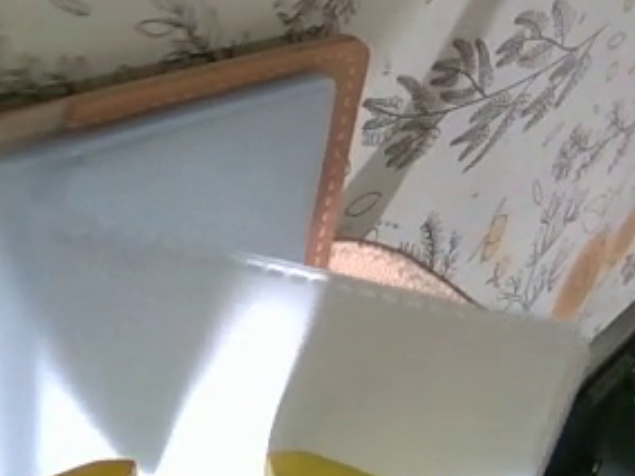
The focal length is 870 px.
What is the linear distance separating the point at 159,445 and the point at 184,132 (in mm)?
40

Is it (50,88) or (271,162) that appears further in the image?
(271,162)

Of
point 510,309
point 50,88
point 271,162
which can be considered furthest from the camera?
point 510,309

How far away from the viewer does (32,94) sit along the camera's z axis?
0.10 meters

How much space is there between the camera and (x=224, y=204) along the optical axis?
11.9 cm

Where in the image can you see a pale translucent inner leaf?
[358,358]

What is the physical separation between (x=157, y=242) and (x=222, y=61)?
2.8cm

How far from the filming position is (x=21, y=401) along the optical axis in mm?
101

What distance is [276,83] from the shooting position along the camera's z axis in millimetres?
122

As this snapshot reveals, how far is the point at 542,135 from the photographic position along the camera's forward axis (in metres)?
0.24

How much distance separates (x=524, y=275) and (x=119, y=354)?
0.626ft

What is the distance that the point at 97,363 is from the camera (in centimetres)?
10.6

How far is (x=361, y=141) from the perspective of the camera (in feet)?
0.53

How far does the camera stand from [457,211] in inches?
8.35

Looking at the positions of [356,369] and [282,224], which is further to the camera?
[282,224]

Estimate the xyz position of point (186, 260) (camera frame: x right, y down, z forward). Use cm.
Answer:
(-1.6, 0.3, 10.8)

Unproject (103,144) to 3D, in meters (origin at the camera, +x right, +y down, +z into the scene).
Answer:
(-0.024, -0.011, 0.098)

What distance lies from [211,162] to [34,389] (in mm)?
36
